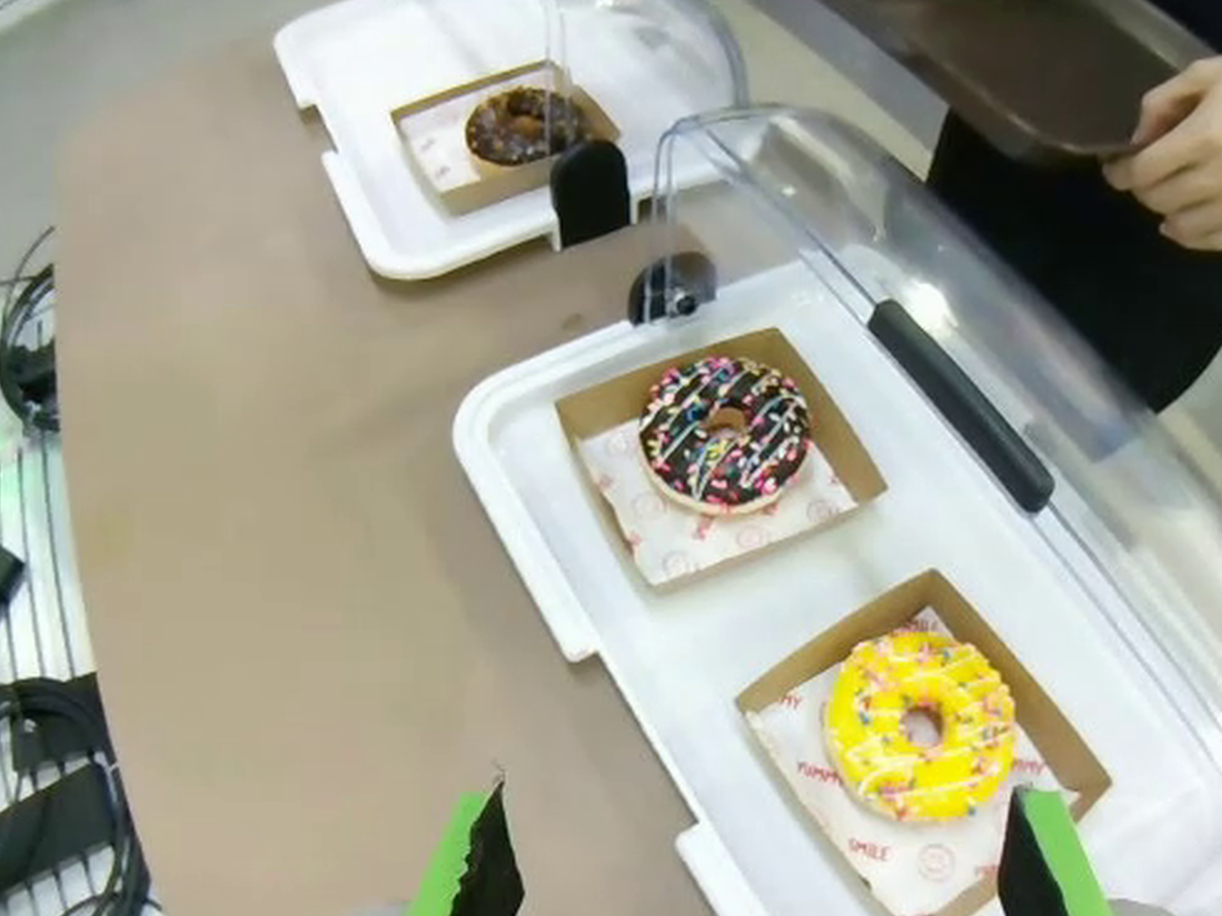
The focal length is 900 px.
The real width of the sprinkled donut located at (x=725, y=424) is roughly 0.091 m.
To fit around the yellow donut located at (x=907, y=673), the fingers should spread 0.090 m.
